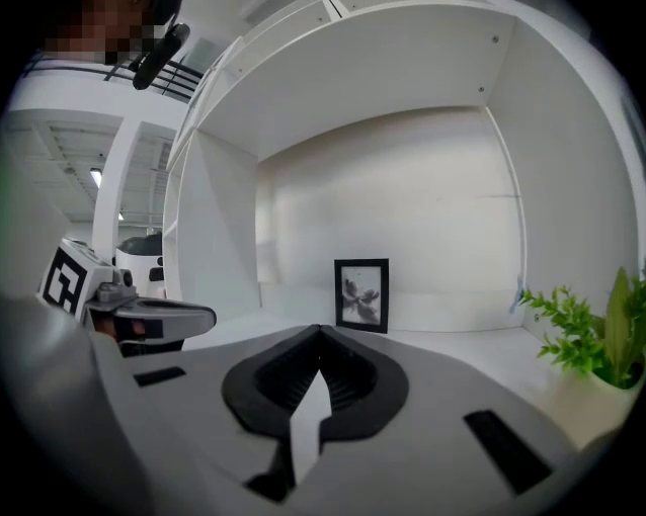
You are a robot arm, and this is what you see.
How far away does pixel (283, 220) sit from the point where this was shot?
Around 50.1 centimeters.
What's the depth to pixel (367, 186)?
Around 35.3 centimeters.
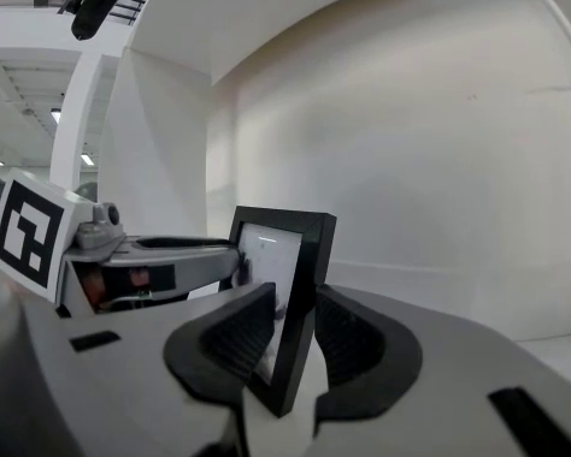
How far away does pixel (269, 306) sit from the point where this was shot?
Around 11.2 centimeters.
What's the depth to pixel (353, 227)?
Around 25.3 centimeters.
